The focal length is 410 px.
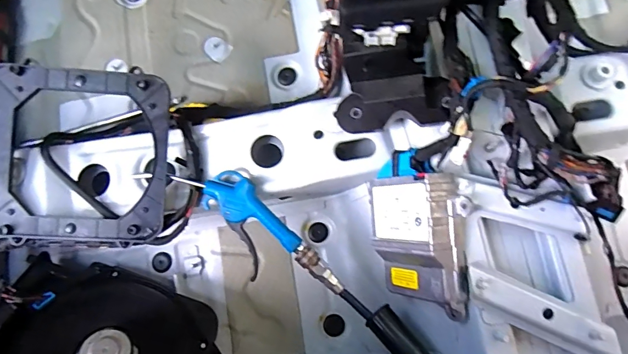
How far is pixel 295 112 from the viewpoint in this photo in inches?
20.82

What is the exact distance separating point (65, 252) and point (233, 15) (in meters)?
0.449

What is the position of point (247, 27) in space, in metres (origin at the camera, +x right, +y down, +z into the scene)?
(-0.107, -0.239, 0.656)

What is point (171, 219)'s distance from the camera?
512 mm

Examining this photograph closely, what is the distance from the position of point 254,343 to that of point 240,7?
52.0 centimetres

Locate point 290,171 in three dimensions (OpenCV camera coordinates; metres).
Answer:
(-0.031, -0.007, 0.525)

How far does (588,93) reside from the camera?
53.1 centimetres

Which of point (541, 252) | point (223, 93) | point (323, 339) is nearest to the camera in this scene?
point (541, 252)

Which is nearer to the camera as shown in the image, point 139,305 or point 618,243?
point 139,305

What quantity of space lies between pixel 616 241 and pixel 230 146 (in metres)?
0.572

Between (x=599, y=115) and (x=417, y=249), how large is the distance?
314 mm

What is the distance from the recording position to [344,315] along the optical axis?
0.584 metres

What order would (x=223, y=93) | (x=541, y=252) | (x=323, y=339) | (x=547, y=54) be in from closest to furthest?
(x=547, y=54)
(x=541, y=252)
(x=323, y=339)
(x=223, y=93)

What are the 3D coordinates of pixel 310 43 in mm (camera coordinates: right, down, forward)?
(-6, -210, 649)

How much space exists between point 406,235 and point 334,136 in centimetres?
14.9

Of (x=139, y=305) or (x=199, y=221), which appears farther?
(x=199, y=221)

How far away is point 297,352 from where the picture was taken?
0.575m

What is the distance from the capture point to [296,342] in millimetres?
578

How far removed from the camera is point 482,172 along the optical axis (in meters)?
0.476

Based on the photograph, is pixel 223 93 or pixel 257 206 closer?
pixel 257 206

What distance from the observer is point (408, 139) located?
1.663 feet

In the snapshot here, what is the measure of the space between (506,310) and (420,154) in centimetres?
18.2

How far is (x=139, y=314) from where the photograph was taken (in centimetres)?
50.9
